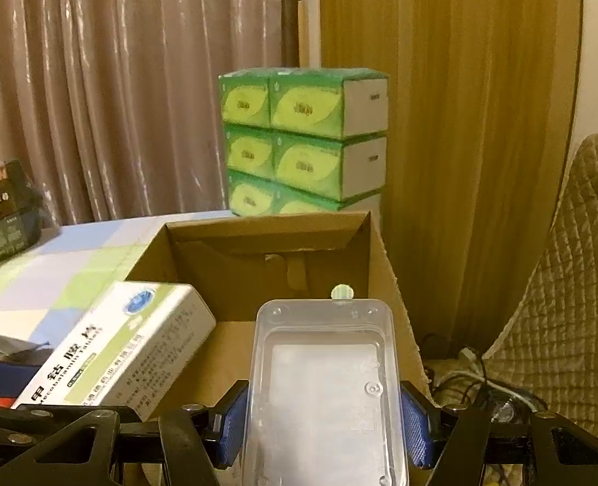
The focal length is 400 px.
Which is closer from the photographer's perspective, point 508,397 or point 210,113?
point 508,397

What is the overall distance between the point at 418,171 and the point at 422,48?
0.224 m

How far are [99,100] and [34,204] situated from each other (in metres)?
0.902

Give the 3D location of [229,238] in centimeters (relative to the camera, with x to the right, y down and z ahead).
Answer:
(-6.9, -0.5, 40.4)

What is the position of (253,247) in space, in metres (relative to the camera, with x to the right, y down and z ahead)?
(-0.045, 0.005, 0.408)

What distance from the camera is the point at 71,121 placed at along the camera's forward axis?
139.0 cm

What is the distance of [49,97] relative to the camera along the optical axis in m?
1.306

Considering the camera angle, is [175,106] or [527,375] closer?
[527,375]

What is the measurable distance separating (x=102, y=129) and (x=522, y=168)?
1431mm

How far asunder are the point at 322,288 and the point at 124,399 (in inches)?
11.97

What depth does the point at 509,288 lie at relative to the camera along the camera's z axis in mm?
846

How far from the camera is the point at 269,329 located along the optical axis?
0.141 m

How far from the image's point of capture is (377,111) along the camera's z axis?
0.509m

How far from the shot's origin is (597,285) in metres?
0.530

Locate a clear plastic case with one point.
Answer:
[326, 400]

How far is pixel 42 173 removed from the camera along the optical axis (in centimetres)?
146.0

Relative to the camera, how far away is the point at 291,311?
0.475 ft

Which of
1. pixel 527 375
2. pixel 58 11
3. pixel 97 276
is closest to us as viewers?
pixel 97 276
